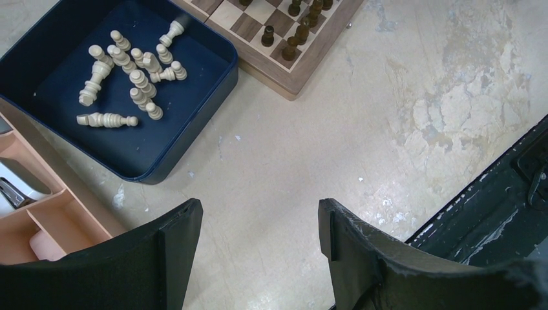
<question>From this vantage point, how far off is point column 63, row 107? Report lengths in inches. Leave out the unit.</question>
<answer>13</answer>
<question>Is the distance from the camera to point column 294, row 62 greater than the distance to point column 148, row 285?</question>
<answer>yes</answer>
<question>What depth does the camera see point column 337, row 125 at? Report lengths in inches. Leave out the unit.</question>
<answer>14</answer>
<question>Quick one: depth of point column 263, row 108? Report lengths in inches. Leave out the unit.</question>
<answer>14</answer>
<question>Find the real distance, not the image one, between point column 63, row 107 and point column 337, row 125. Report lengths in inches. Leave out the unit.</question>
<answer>13</answer>
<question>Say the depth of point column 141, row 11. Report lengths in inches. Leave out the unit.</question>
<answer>14</answer>
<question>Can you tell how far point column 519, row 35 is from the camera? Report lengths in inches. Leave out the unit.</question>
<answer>17</answer>
